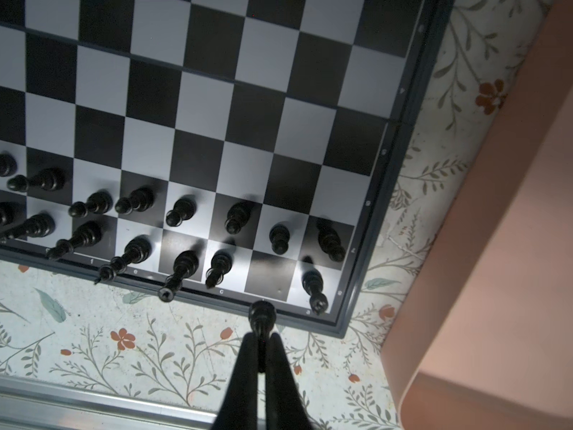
Question: Report the depth value at the surface at [433, 226]. Give it in millimetres.
Answer: 170 millimetres

Question: Is the surface at [533, 271] further away from the camera than the surface at [77, 32]?
Answer: Yep

Question: what is distance of the surface at [230, 300] to the camera
Give it in millimetres.
Answer: 150 millimetres

Question: For this image, determine the depth of the surface at [280, 373]. Give it in millimetres.
Answer: 72 millimetres

Question: Which is more close to camera, the surface at [250, 91] or the surface at [369, 342]?
Answer: The surface at [250, 91]

Question: Roughly how far is the surface at [433, 226] from the surface at [250, 91] in the actual scene, in millimetres?
Answer: 141 millimetres

